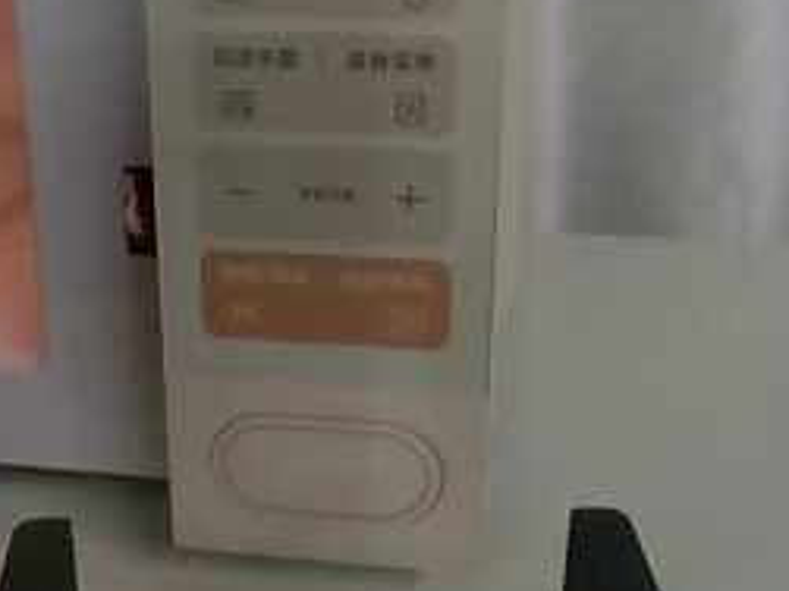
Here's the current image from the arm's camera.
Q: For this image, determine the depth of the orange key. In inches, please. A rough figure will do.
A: 11
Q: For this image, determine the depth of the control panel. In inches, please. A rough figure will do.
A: 11
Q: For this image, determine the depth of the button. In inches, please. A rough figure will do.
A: 12
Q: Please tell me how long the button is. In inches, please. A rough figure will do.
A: 2
